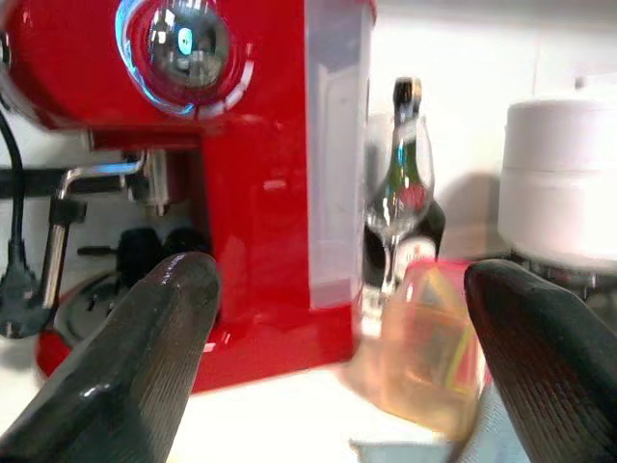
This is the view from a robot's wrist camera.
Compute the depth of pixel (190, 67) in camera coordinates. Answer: Roughly 22.1 centimetres.
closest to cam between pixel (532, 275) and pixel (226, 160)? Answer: That would be pixel (532, 275).
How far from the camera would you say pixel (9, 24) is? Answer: It's roughly 19.4 centimetres from the lens.
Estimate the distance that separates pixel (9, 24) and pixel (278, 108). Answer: Looks like 14.5 centimetres.
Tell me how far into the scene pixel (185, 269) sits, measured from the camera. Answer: Pixel (185, 269) sits about 8.4 centimetres away.
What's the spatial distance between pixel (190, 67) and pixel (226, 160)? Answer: roughly 6.0 centimetres
